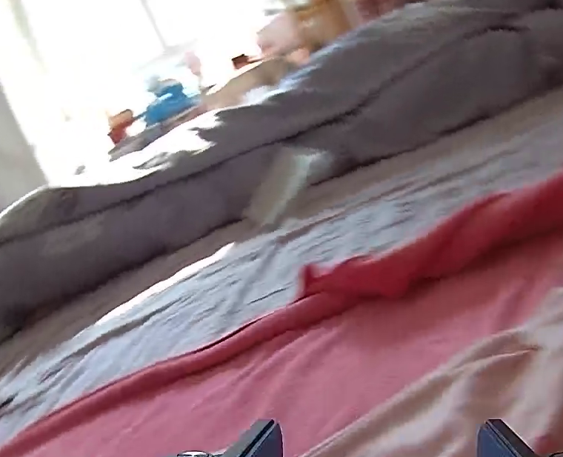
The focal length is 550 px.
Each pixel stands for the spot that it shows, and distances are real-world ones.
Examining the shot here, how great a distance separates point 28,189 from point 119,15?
1175 mm

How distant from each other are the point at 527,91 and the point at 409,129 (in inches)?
8.03

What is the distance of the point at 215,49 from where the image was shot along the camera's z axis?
9.877ft

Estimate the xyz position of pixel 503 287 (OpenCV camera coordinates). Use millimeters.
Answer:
(129, 33, 305)

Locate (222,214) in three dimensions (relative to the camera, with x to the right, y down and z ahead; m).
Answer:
(-0.101, -0.025, 0.953)

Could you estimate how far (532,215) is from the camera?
0.338 m

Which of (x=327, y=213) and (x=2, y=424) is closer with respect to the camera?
(x=2, y=424)

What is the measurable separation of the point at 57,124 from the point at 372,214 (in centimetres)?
268.2

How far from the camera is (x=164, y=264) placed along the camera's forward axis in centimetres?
91.6

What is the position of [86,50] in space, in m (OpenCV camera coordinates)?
(-1.170, -1.054, 3.019)

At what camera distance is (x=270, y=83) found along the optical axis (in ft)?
5.799

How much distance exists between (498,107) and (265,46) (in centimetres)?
185.8

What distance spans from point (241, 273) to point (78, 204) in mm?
518

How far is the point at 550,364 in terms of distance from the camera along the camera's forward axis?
0.190 m

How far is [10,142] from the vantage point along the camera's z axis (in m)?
2.416

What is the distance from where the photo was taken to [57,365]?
25.97 inches

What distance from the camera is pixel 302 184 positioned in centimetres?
80.2

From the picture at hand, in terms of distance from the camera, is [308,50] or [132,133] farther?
[132,133]

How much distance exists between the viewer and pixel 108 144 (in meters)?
3.034

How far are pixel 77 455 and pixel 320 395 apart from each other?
0.206 m

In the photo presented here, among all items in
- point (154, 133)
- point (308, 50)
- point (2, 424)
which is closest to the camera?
point (2, 424)

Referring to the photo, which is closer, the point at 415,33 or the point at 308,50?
the point at 415,33

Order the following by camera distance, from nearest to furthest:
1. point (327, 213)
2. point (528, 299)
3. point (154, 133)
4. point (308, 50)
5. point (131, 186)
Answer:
point (528, 299) < point (327, 213) < point (131, 186) < point (308, 50) < point (154, 133)
